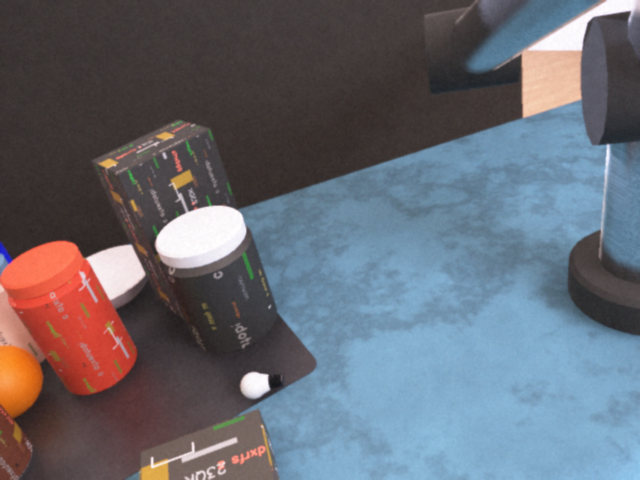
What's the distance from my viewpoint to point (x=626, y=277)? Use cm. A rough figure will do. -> 43 cm
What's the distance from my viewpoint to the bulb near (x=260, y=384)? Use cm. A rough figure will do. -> 45 cm
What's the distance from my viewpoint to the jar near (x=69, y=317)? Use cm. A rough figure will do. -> 45 cm
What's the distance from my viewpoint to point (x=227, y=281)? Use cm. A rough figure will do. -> 46 cm
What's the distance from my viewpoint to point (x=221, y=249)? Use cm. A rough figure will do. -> 45 cm
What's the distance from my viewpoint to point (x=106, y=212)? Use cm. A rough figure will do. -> 91 cm
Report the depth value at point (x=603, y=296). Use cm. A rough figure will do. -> 43 cm
